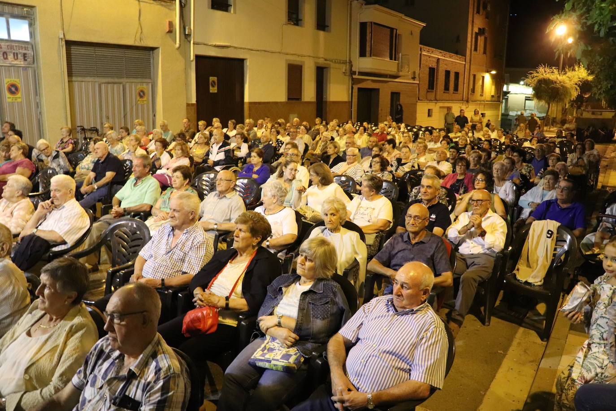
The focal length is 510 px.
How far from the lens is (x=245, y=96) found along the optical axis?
58.0 ft

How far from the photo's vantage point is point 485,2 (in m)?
34.4

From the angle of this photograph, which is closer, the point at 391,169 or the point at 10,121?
the point at 391,169

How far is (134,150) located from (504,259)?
6970mm

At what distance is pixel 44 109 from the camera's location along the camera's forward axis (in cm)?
1233

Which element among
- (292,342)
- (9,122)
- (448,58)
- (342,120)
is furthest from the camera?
(448,58)

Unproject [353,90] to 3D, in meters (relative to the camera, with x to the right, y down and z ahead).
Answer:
(2.11, -5.27, 23.64)

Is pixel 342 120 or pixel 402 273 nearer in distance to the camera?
pixel 402 273

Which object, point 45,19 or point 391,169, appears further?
point 45,19

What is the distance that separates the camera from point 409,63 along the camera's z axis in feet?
89.9

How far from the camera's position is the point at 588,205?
8.96 meters

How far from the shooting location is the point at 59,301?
263 centimetres

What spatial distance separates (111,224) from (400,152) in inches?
232

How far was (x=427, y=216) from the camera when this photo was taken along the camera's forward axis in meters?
4.17

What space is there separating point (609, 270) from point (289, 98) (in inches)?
685

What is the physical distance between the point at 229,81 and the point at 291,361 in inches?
603

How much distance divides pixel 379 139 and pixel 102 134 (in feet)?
24.9

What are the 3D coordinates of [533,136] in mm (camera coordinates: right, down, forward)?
(5805, -1773, 13250)

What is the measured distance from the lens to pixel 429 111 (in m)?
30.9

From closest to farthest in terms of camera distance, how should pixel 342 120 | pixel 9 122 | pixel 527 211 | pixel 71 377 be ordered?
pixel 71 377
pixel 527 211
pixel 9 122
pixel 342 120

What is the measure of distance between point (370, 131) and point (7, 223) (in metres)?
12.0

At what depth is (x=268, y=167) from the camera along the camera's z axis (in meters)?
7.90

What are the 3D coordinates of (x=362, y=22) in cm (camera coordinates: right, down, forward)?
(243, -817, 2295)
